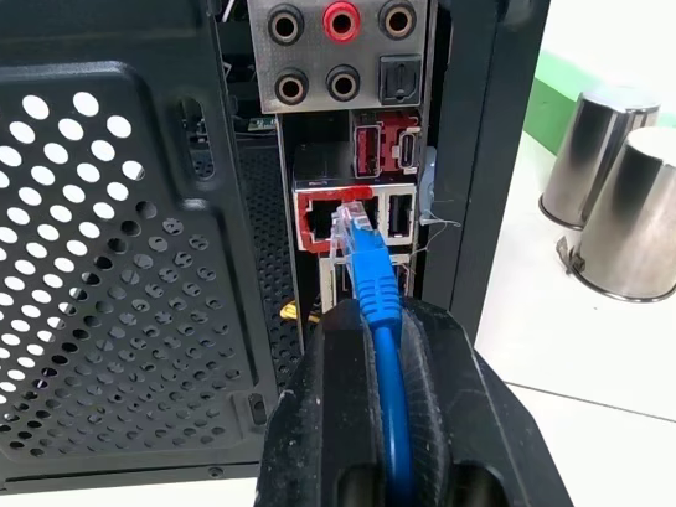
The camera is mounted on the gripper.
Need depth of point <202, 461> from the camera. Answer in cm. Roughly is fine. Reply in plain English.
Relative to the camera, point <202, 461> sits at a depth of 20 cm.
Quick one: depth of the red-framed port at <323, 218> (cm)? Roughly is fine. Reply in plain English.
Measured from the camera, the red-framed port at <323, 218> is 14 cm away.
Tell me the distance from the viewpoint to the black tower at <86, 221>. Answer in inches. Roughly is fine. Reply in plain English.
In this image, the depth of the black tower at <86, 221> is roughly 5 in.
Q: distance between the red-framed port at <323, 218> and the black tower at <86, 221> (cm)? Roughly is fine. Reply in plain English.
Measured point to point, the red-framed port at <323, 218> and the black tower at <86, 221> are 6 cm apart.
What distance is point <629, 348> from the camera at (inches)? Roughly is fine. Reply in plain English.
Point <629, 348> has a depth from the camera of 10 in.
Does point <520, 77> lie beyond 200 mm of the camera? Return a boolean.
False
